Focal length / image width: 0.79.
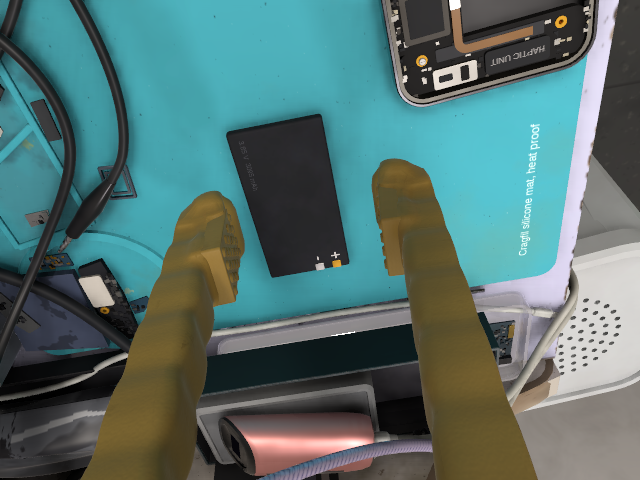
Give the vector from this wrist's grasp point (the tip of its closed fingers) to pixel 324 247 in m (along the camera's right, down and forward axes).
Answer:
(0.007, 0.013, 0.060)

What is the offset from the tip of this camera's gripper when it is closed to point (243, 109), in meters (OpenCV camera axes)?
(-0.025, -0.041, 0.022)

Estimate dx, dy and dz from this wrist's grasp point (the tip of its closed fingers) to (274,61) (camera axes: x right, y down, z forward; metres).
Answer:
(-0.012, -0.055, 0.011)

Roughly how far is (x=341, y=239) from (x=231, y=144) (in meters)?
0.066

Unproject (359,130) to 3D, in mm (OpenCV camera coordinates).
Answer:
(16, -44, 203)

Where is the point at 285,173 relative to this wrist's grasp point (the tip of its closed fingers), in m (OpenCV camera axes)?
(-0.010, -0.018, 0.035)

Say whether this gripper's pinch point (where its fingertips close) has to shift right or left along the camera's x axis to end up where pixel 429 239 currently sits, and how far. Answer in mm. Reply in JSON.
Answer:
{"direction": "right", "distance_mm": 31}

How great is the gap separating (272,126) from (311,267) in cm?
7.3

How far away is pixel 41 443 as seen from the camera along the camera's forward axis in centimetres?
26.0

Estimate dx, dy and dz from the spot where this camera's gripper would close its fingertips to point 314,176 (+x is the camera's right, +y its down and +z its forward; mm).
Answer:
(2, -17, 37)

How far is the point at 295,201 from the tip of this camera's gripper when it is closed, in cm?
4.5

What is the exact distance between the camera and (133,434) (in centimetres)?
8.3

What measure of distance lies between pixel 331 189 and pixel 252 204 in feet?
0.112

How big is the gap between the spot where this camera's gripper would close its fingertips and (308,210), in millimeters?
47

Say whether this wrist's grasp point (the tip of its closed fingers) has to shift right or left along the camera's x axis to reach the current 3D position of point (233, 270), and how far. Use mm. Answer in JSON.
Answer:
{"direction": "left", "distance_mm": 21}

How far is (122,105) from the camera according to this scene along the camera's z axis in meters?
0.188

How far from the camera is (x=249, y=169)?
8.11 inches

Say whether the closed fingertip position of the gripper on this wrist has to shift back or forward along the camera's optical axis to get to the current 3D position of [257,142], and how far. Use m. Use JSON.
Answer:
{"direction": "forward", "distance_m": 0.026}

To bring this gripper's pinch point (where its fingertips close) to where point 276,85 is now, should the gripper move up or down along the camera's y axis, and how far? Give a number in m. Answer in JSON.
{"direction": "up", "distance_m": 0.048}

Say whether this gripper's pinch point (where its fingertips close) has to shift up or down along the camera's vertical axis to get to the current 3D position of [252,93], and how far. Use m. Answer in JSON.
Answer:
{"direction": "up", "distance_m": 0.046}
